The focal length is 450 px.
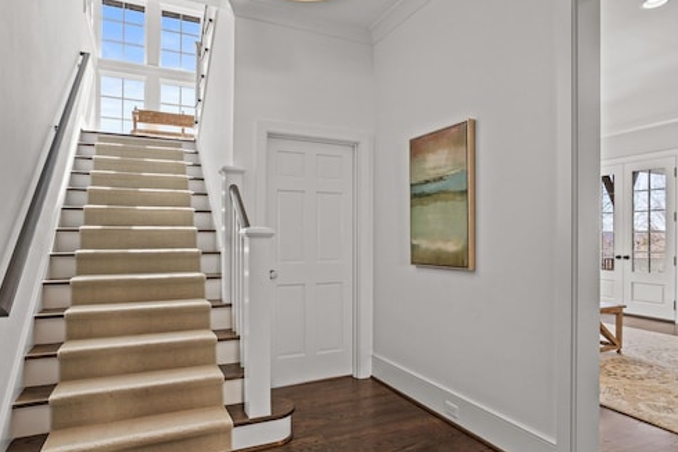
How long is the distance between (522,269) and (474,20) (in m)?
1.53

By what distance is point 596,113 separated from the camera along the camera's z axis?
82.7 inches

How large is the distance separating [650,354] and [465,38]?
3632 millimetres

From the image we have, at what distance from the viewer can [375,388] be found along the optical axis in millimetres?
3469

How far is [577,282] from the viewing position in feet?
6.72

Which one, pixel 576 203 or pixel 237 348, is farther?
pixel 237 348

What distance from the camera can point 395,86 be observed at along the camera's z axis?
360 centimetres

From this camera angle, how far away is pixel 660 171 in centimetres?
623

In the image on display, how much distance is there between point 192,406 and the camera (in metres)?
2.59

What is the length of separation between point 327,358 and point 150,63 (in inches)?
231

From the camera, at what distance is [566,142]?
2.10m

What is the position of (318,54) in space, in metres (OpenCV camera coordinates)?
(-0.17, -1.39, 3.73)

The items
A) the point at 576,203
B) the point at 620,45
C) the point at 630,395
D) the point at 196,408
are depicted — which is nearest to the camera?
the point at 576,203

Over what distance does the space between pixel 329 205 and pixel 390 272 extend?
0.75m

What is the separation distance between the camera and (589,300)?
2073 millimetres

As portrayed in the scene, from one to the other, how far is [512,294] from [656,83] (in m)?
4.08

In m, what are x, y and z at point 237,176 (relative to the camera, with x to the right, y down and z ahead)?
(-0.72, -0.35, 3.24)

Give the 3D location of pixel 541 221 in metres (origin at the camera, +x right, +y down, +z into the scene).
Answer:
(1.03, -0.02, 2.26)

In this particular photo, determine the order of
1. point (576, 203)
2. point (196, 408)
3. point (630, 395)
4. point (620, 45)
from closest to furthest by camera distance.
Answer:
point (576, 203), point (196, 408), point (630, 395), point (620, 45)

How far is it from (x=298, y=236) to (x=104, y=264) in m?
1.44

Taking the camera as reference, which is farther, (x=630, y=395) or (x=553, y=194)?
(x=630, y=395)

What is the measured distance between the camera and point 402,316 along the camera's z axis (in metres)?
3.45
